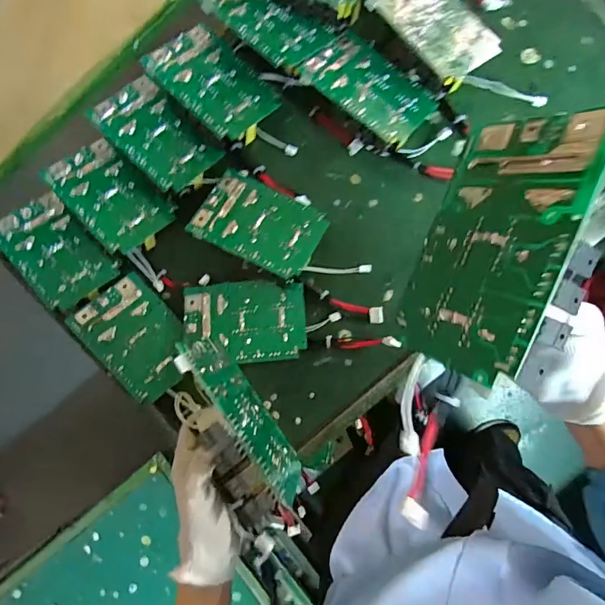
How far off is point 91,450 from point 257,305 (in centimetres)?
143.7

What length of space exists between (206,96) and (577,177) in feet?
1.657

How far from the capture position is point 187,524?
35.5 cm

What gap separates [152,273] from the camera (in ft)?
2.128

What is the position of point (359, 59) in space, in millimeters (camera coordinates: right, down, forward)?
(77, -327, 594)

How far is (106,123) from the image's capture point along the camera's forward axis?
0.612 m

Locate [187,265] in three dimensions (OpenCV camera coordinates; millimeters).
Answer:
(-176, -56, 675)

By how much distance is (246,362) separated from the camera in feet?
1.859

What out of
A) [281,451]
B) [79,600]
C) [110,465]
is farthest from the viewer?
[110,465]

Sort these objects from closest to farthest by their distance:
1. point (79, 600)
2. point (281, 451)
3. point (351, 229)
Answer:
point (281, 451), point (351, 229), point (79, 600)

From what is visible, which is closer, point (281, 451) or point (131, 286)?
point (281, 451)

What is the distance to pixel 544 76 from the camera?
605mm

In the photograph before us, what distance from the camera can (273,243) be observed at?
58.2 cm

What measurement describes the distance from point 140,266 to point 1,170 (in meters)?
0.195

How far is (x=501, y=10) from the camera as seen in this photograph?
61.0 centimetres

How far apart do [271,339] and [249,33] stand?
0.406 meters

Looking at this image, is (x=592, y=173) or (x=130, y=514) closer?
(x=592, y=173)

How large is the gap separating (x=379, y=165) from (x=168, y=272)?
34.8 cm

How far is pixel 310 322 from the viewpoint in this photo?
61.7cm

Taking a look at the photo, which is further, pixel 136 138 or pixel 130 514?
pixel 130 514

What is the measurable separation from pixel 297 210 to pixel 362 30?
0.922 ft

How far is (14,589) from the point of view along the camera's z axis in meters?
0.932

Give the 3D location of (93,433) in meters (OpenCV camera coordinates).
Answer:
(-0.805, 0.505, 1.687)
